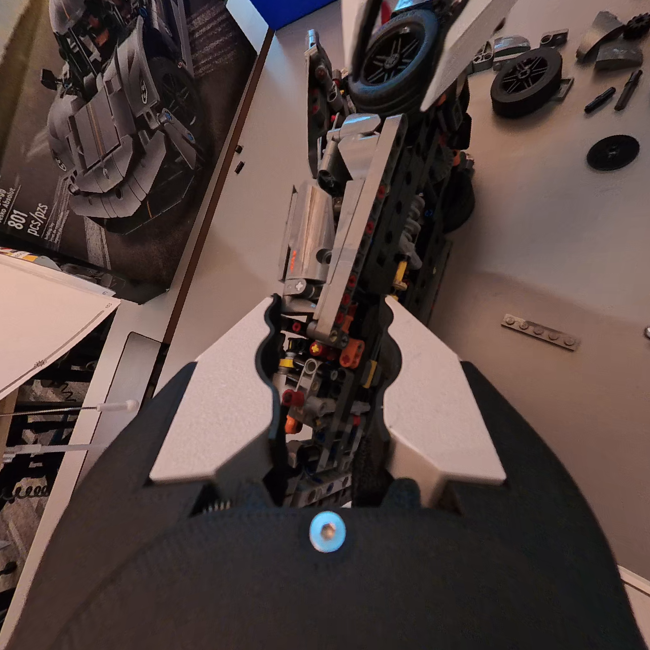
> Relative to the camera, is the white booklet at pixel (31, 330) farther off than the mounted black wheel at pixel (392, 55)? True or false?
True
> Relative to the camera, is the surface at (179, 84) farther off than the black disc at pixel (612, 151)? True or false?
True
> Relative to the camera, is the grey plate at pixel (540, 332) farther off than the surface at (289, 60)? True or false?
False
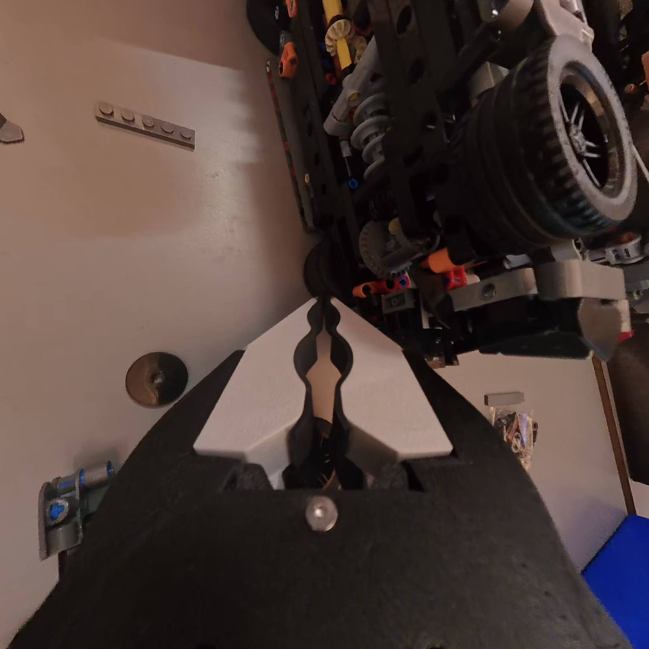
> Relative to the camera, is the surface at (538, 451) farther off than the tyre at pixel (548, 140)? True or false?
True
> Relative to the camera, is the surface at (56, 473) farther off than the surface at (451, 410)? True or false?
True
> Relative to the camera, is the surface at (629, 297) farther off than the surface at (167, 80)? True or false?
False
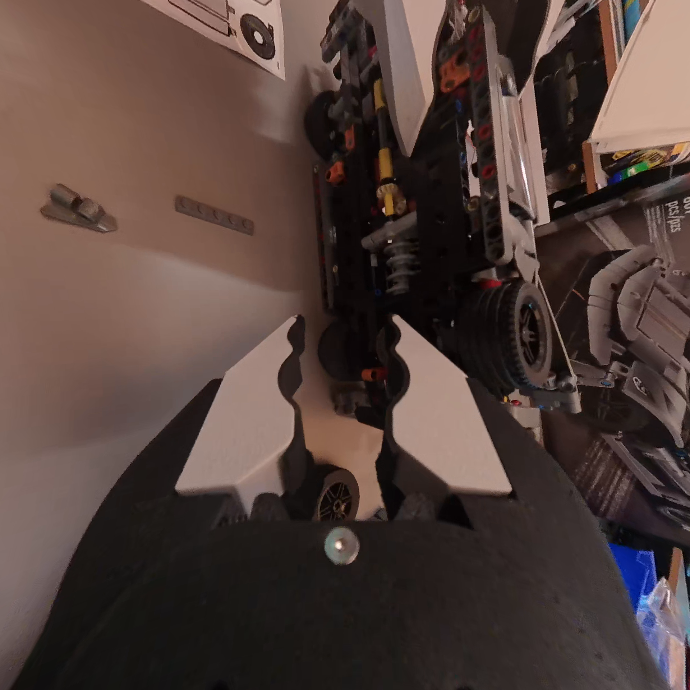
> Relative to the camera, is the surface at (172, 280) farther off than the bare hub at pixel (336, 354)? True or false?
False
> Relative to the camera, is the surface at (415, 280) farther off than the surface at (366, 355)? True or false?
False
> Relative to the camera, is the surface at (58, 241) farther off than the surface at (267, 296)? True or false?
False
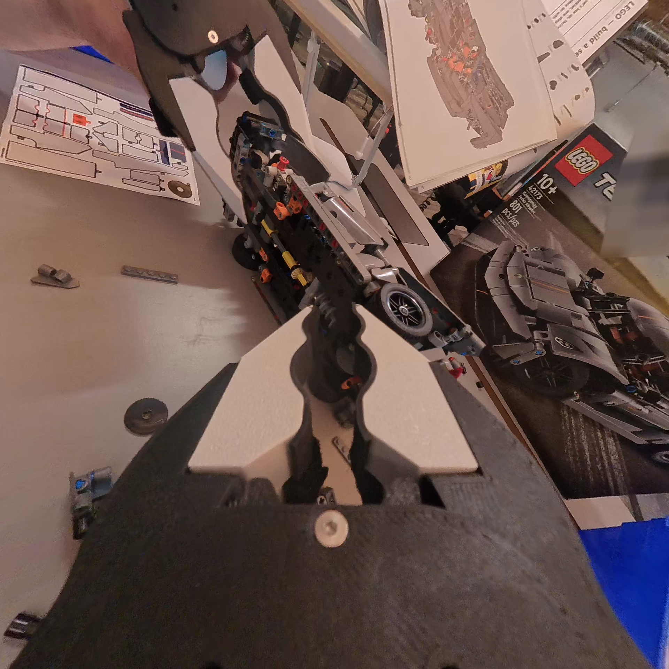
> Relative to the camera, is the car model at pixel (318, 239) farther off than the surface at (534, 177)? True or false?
False
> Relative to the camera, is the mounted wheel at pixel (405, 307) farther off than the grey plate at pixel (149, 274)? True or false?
False
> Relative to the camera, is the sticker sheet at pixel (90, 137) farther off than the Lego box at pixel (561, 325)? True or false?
False
